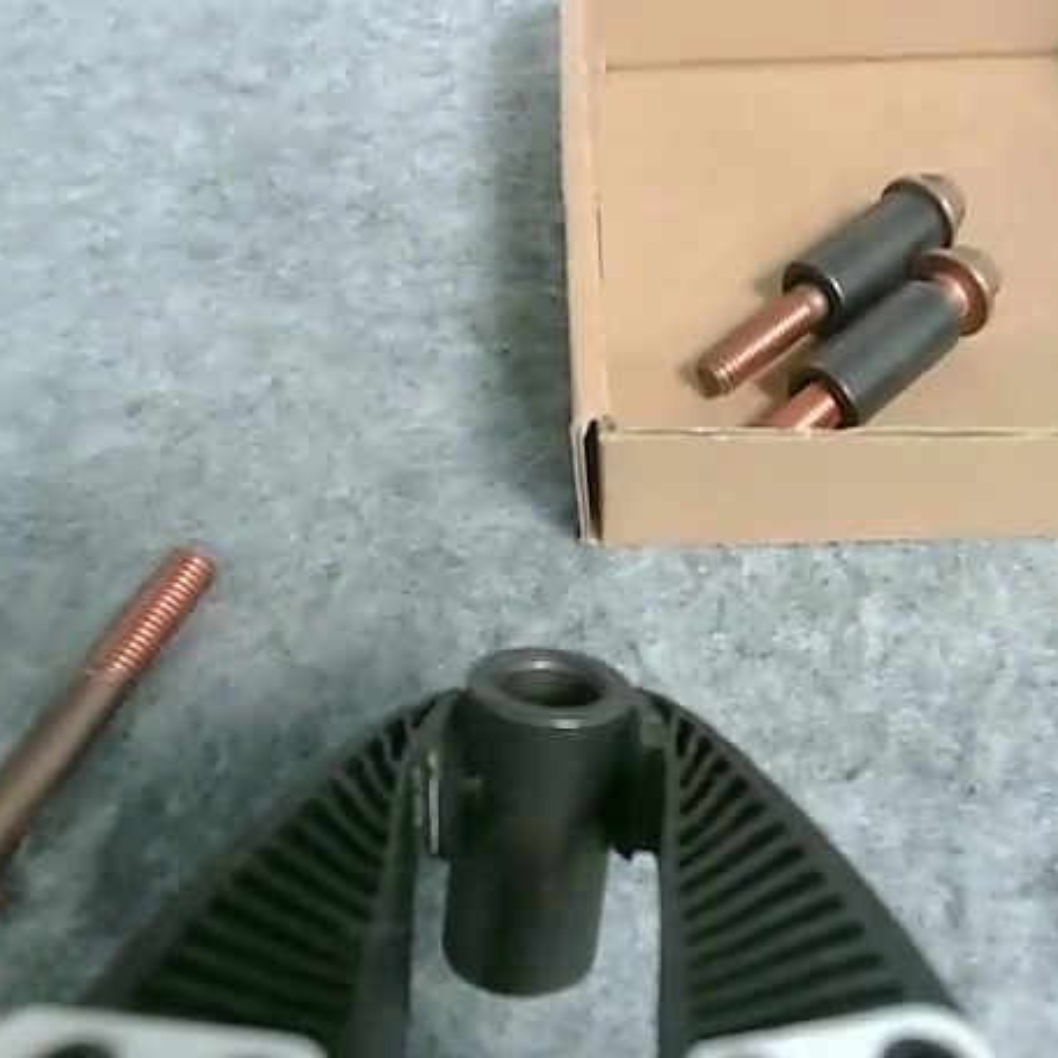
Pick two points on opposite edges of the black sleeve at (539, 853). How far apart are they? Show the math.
Physical span: about 4.1 cm
Edge pixels: (532, 997), (549, 649)
Apparent span = sqrt((549 - 532)^2 + (997 - 649)^2) = 348 px
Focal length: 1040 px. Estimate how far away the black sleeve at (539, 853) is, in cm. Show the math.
Depth = focal length * physical span / apparent span = 1040 * 4.1 / 348 = 12.3 cm
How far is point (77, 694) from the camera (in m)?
0.179
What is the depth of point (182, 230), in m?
0.248
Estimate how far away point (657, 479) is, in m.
0.180
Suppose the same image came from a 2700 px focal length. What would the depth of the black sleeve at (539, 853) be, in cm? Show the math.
Depth = focal length * physical span / apparent span = 2700 * 4.1 / 348 = 31.8 cm
